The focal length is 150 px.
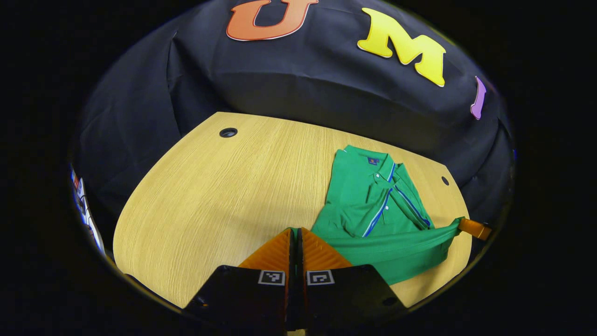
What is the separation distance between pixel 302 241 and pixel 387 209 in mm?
231

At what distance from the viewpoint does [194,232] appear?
7.23 inches

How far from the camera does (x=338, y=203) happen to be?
0.839ft

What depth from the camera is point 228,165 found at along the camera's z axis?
300mm

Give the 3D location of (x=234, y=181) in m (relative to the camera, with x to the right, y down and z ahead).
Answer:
(-0.124, 0.024, 0.275)

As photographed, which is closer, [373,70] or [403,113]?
[373,70]

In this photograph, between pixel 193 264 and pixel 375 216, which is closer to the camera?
pixel 193 264

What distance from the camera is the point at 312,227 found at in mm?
226

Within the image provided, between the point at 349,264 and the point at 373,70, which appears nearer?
the point at 349,264

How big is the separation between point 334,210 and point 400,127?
43.2cm

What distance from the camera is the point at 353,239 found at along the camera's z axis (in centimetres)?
20.6

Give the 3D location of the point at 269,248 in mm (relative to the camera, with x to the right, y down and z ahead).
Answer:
(-23, 73, 106)

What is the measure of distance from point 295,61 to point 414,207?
0.53 meters

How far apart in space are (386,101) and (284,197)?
0.43 meters

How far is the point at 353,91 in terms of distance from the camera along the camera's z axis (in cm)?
35.8

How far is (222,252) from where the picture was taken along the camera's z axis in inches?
6.82

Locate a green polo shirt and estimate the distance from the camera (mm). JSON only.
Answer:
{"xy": [372, 206], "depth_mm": 260}

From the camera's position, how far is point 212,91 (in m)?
0.42

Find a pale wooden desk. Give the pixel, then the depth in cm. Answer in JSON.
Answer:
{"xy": [224, 196], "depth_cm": 24.7}
